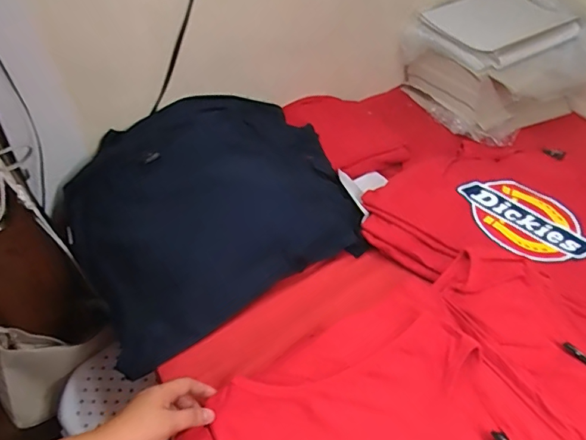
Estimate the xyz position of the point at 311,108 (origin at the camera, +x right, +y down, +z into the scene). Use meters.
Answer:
(0.040, -0.245, 1.045)

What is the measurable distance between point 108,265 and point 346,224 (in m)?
0.405

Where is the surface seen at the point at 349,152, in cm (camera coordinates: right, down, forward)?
(11.4, -13.5, 95.2)

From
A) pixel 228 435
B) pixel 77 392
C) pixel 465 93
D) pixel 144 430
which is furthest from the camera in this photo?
pixel 465 93

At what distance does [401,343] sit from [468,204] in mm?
299

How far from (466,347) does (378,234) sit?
0.237 metres

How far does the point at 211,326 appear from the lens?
2.342 ft

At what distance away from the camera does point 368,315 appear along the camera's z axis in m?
0.690

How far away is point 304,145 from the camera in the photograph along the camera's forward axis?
0.934 metres

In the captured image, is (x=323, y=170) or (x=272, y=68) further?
(x=272, y=68)

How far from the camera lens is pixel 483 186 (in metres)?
0.835

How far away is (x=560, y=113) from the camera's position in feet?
3.519

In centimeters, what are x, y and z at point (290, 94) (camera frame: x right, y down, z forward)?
(-0.5, -29.0, 109.5)

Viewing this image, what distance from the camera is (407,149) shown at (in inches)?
38.35

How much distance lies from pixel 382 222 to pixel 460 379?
0.942ft

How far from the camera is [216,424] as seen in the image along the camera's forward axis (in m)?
0.608

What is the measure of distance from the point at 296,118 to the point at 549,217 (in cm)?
51.3

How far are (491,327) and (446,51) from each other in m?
0.619

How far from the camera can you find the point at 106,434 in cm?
49.5

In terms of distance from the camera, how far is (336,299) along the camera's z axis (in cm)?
74.7

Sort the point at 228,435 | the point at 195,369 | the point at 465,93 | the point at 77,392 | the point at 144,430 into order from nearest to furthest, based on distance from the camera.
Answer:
the point at 144,430
the point at 228,435
the point at 195,369
the point at 77,392
the point at 465,93

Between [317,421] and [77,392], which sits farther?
[77,392]

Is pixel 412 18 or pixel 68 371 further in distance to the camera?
pixel 412 18
